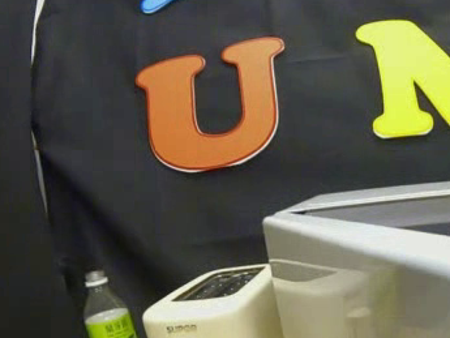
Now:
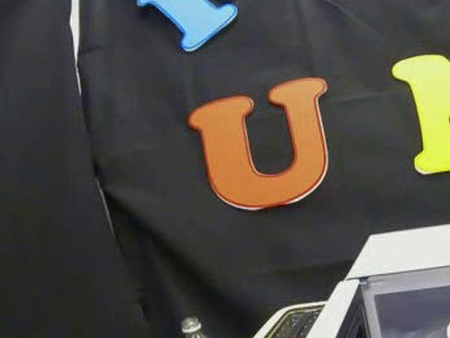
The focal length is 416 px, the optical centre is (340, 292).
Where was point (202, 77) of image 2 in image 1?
[157, 38]
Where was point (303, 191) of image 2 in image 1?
[248, 152]
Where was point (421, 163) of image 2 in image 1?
[381, 127]
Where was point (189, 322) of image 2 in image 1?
[95, 275]
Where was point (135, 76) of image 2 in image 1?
[90, 35]
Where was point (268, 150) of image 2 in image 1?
[214, 109]
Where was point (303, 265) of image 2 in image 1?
[240, 235]
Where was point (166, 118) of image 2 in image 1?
[114, 77]
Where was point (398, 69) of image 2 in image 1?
[362, 32]
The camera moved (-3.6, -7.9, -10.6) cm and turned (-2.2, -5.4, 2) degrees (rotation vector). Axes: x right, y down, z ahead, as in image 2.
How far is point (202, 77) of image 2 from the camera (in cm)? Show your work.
In image 1: (157, 38)
Lens distortion: too large to triangulate
Estimated depth ≈ 75.5 cm
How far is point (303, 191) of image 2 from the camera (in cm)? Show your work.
In image 1: (248, 152)
Lens distortion: too large to triangulate
Estimated depth ≈ 82.1 cm
